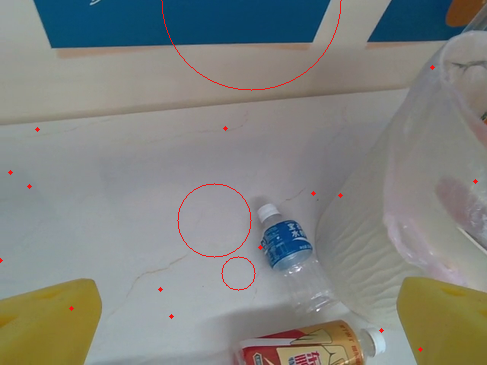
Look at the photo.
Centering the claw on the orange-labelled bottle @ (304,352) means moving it 2.5 inches right and 9.2 inches down.
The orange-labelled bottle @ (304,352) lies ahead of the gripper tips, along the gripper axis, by 5.6 inches.
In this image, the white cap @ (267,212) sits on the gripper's right.
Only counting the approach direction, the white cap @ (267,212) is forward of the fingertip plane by 12.1 inches.
